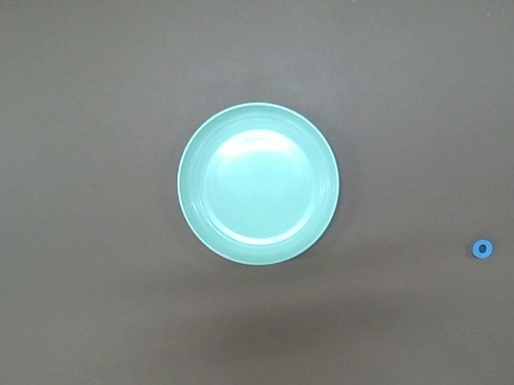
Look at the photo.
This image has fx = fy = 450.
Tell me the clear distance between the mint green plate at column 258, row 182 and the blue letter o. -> About 18.6 centimeters.
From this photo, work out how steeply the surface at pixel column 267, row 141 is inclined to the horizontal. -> About 3 degrees.
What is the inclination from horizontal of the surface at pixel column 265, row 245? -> About 25 degrees.
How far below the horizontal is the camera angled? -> About 85 degrees.
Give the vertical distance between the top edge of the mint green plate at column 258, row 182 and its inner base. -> About 1.7 centimeters.
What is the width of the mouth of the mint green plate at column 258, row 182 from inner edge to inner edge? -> About 18.4 centimeters.
